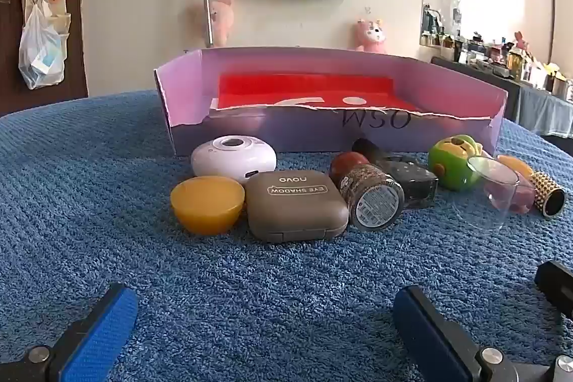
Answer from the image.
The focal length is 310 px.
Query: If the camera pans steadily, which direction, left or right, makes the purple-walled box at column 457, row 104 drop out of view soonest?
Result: left
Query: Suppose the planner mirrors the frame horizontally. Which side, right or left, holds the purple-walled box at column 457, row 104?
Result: left
